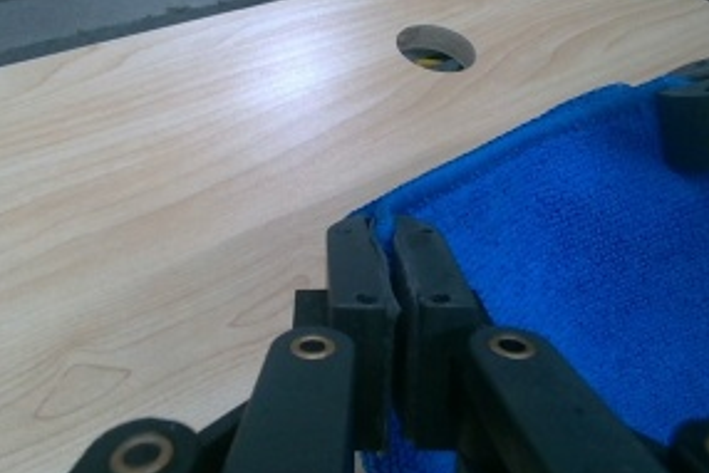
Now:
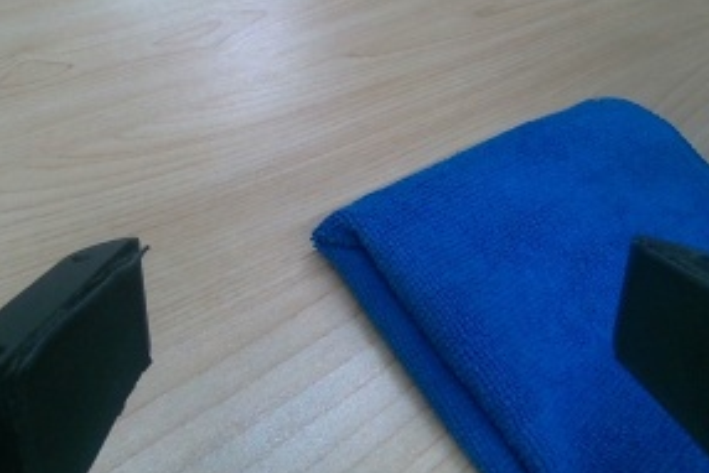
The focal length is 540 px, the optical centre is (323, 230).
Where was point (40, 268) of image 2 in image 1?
out of view
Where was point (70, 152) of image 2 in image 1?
out of view
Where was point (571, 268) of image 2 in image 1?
out of view
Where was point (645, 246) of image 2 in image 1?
on the gripper
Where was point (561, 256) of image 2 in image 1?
out of view
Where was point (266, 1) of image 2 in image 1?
hidden
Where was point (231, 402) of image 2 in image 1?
out of view
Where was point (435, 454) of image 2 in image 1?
out of view
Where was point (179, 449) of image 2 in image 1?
out of view
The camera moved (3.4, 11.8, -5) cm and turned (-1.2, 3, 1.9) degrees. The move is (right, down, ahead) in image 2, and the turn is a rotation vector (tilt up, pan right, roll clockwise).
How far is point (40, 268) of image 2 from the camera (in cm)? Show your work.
In image 1: out of view, so can't triangulate
Depth by eye ≈ 17.1 cm
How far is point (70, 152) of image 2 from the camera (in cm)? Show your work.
In image 1: out of view, so can't triangulate
Depth by eye ≈ 20.2 cm
